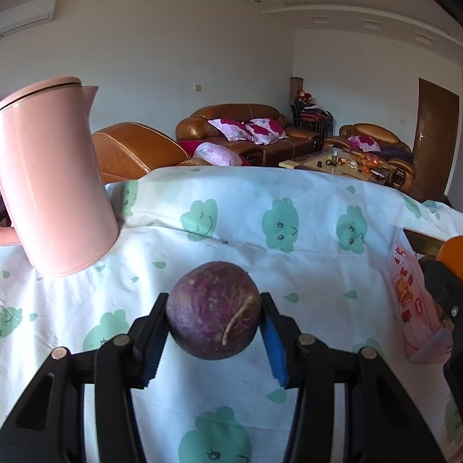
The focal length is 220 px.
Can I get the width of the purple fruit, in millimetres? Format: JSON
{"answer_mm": 44}
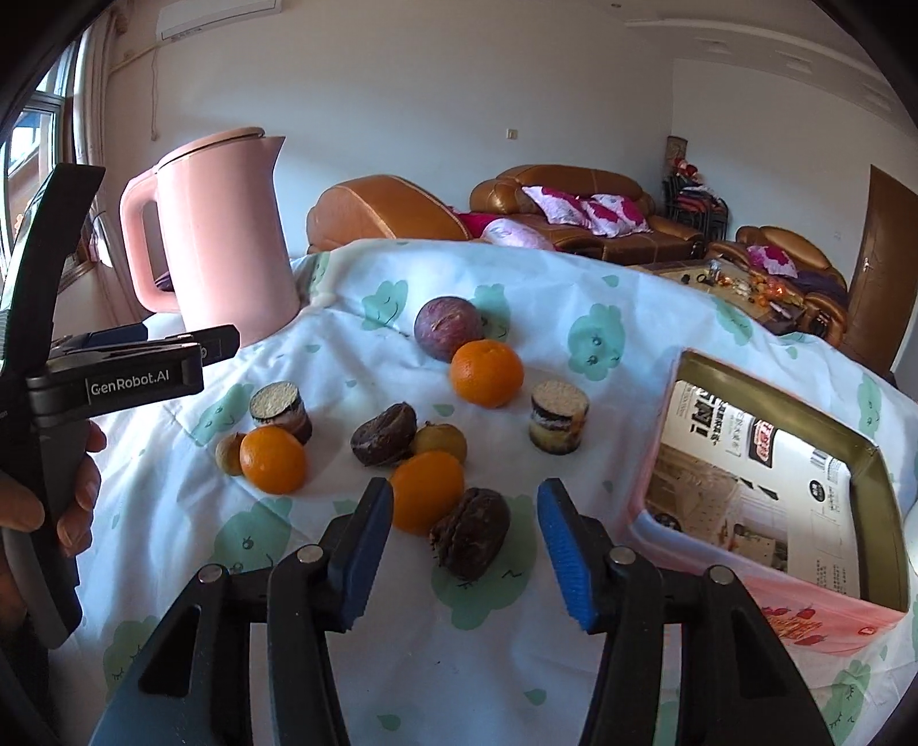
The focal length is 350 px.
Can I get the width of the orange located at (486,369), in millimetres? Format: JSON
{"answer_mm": 47}
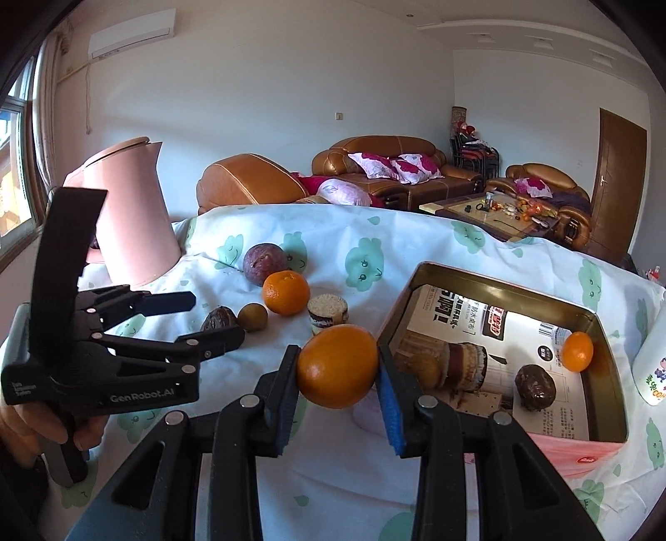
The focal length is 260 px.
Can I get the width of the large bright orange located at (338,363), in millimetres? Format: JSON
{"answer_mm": 34}
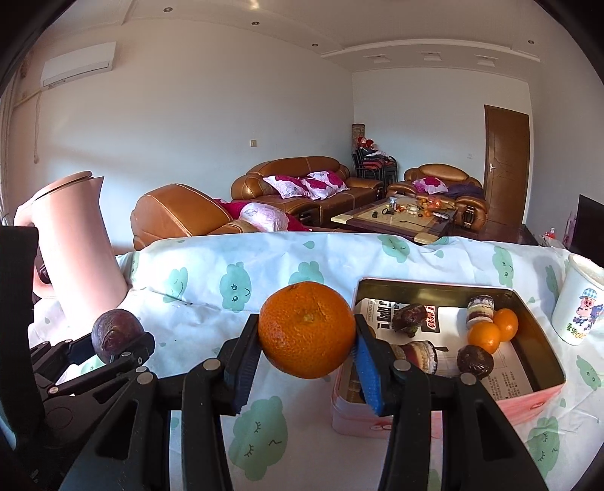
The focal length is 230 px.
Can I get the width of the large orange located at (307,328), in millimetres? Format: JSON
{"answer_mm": 43}
